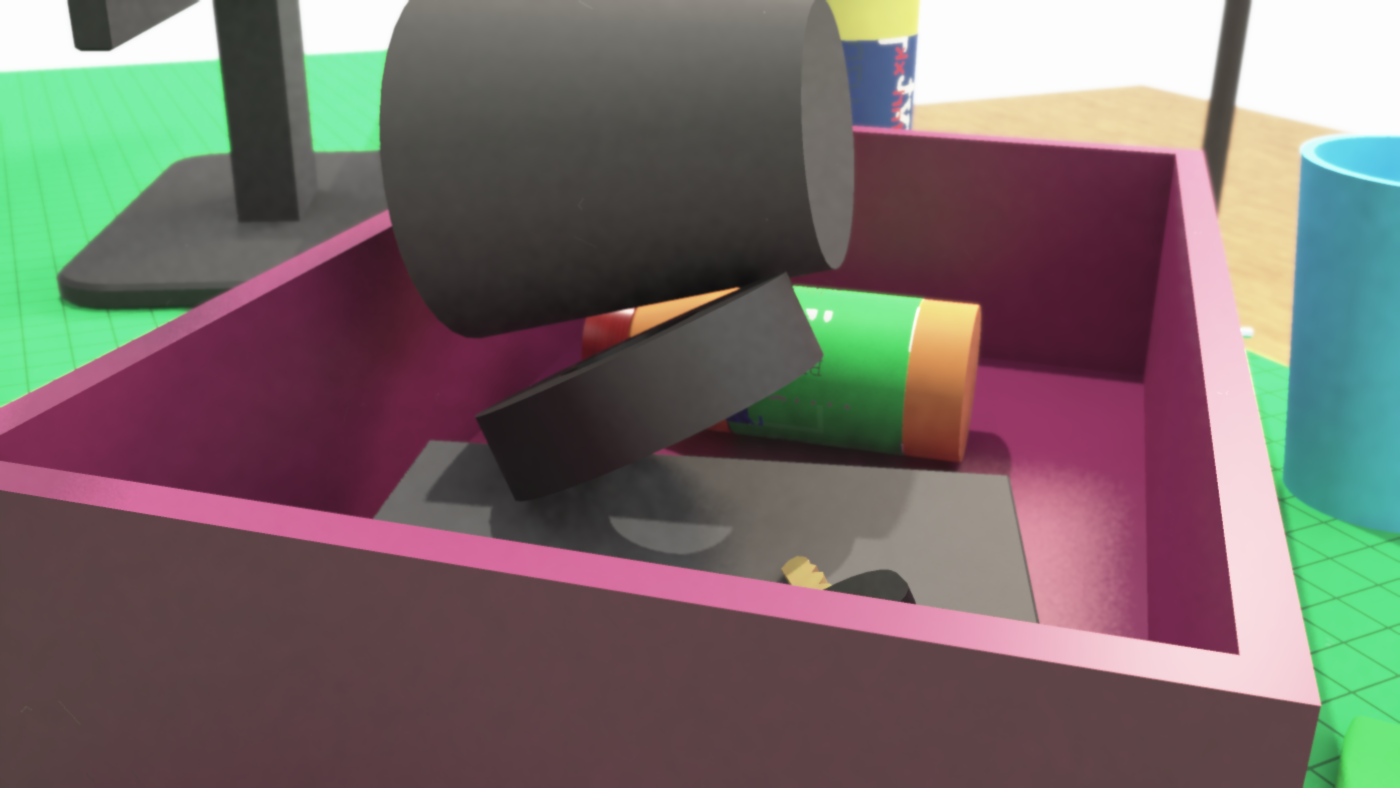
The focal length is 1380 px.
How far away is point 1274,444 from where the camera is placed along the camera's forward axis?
401 millimetres

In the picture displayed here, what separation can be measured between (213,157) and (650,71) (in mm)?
462

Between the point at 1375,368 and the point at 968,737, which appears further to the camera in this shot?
the point at 1375,368

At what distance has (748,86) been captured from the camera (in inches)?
10.98

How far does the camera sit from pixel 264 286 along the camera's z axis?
0.287 metres

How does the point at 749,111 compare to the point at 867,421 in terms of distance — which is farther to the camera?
the point at 867,421

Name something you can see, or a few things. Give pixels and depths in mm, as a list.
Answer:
- cup (611, 152): 283 mm

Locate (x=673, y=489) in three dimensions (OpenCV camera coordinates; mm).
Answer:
(-6, 21, 302)

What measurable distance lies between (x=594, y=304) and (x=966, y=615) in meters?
0.159

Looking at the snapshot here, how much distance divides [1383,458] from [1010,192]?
140 mm

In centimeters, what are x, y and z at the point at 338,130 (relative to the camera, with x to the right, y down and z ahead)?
(-20.8, -15.1, 79.0)

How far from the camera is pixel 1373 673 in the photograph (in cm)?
29.3

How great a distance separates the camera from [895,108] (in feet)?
1.640

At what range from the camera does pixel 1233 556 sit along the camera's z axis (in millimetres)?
185

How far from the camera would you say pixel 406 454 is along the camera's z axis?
0.353 metres

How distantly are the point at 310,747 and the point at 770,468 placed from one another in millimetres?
138

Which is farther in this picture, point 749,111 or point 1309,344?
point 1309,344

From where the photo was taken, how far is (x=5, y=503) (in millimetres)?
200
